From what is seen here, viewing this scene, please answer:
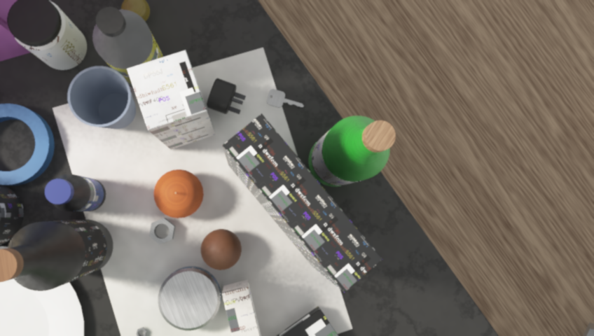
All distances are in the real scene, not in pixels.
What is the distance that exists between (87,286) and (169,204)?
17.5 centimetres

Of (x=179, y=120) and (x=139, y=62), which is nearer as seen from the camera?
(x=179, y=120)

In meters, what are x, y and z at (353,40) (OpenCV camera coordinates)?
(0.158, -0.358, 1.679)

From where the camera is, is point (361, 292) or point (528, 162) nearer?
point (361, 292)

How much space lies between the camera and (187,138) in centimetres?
81.9

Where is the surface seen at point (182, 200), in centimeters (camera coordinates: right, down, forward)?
(-15.3, 4.4, 80.2)

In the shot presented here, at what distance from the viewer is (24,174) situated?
822mm

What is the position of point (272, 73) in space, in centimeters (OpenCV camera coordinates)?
(-3.7, -13.9, 88.8)

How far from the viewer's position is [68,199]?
2.342 feet

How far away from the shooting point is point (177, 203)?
31.55 inches

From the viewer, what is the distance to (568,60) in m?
1.732

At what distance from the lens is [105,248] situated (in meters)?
0.800

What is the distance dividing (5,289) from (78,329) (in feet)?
0.379

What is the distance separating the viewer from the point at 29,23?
73.3 cm

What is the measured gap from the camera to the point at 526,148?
5.583ft

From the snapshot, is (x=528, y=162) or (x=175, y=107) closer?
(x=175, y=107)

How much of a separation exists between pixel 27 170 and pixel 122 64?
230 mm

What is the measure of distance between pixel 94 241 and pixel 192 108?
225 mm

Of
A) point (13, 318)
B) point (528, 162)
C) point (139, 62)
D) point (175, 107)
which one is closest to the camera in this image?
point (175, 107)

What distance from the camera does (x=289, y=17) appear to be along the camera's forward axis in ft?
5.469

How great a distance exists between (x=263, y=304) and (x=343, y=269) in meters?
0.291

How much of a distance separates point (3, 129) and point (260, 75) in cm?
37.1

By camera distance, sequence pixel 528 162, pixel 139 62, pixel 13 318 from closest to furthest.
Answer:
pixel 139 62, pixel 13 318, pixel 528 162
